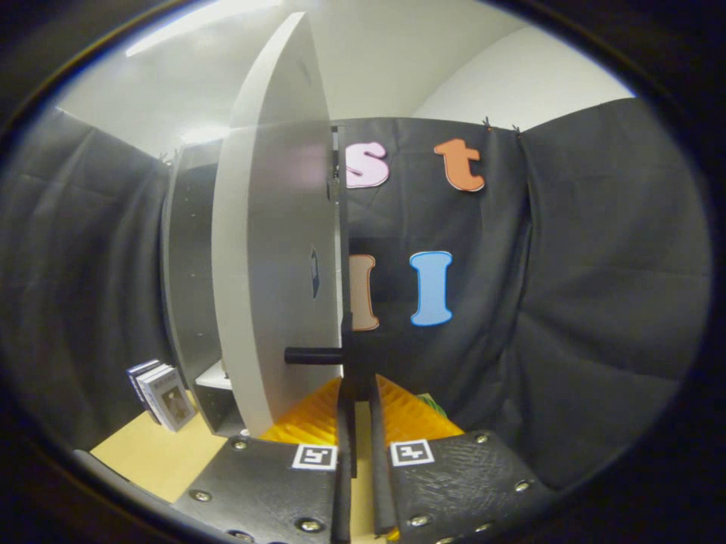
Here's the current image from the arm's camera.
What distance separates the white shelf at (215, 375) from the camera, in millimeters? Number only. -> 462
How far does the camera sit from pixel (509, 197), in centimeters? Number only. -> 81.1
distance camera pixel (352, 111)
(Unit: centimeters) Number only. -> 195.7
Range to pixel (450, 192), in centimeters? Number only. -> 88.0
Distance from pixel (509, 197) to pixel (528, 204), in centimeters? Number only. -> 10.5
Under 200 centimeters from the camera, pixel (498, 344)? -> Yes.
